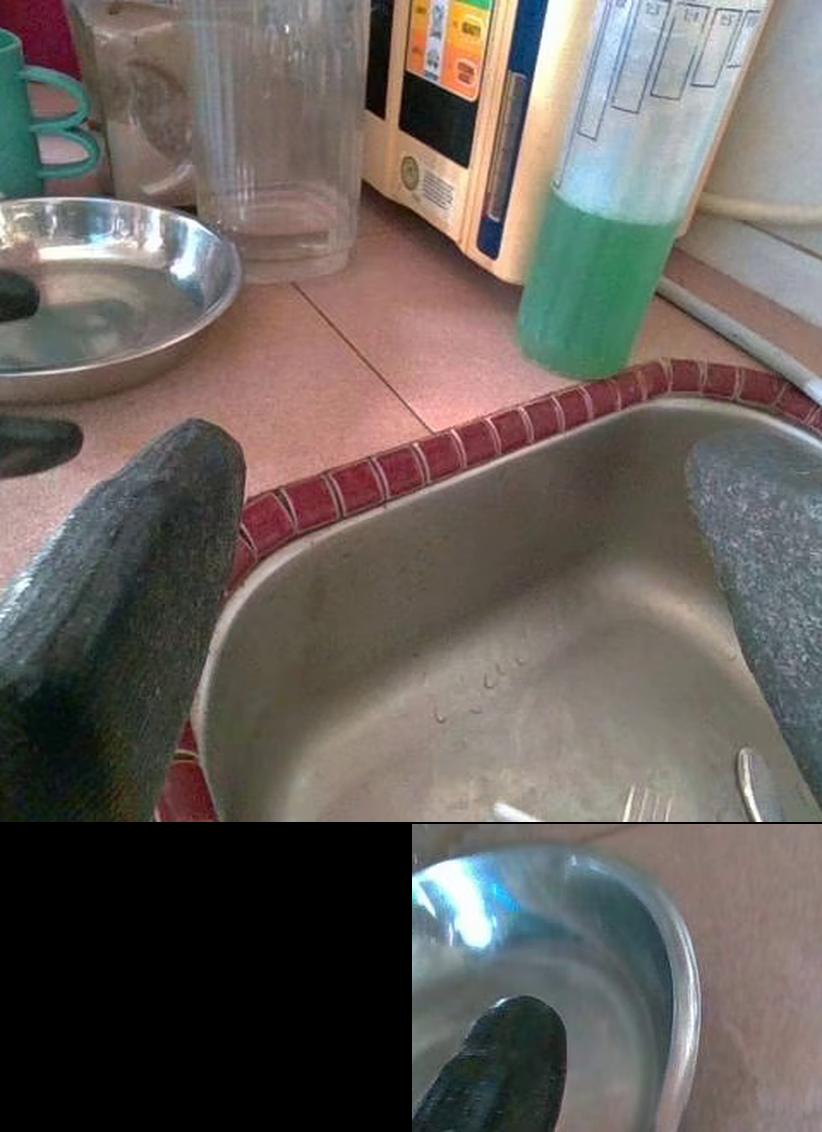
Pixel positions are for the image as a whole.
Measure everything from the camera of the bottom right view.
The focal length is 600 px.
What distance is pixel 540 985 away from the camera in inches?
7.27

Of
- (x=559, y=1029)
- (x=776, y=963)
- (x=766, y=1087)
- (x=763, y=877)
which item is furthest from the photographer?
(x=763, y=877)

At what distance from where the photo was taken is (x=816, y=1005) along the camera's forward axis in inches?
5.67

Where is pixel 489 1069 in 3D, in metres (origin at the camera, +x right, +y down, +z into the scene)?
(-0.016, 0.012, 0.078)

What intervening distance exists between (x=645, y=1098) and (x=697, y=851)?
96 millimetres

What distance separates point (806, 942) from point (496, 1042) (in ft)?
0.334

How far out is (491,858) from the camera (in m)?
0.185

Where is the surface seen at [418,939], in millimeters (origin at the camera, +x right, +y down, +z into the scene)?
(-65, -12, 200)

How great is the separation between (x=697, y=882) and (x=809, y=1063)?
81 mm

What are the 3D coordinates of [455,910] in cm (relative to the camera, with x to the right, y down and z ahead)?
(-5.2, -2.2, 19.5)

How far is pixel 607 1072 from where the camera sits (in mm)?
157

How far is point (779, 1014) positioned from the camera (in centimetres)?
14.7

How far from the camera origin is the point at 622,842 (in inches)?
8.90

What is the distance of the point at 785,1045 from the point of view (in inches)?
5.51

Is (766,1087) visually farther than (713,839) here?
No

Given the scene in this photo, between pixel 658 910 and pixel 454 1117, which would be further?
pixel 658 910

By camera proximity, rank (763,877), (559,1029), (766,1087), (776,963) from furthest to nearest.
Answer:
(763,877)
(776,963)
(766,1087)
(559,1029)

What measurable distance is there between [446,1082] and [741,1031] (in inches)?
3.56

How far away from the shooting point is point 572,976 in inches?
7.07

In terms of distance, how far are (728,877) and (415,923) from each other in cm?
10.2

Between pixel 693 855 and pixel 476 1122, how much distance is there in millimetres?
154

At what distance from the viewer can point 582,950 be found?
178 mm

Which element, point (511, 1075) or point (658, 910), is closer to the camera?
point (511, 1075)
